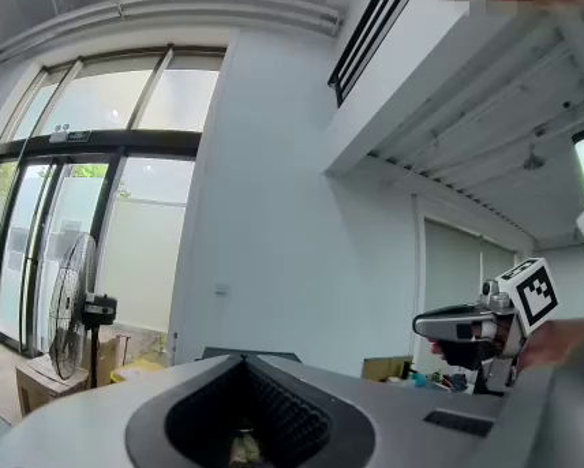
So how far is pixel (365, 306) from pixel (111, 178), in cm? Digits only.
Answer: 277.4
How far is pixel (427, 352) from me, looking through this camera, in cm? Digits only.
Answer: 212.9
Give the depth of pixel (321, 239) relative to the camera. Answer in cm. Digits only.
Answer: 181.2
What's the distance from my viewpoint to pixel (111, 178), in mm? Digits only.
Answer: 1587
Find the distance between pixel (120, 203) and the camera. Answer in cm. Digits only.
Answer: 162.3
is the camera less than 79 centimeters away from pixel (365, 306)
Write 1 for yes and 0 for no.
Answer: 0
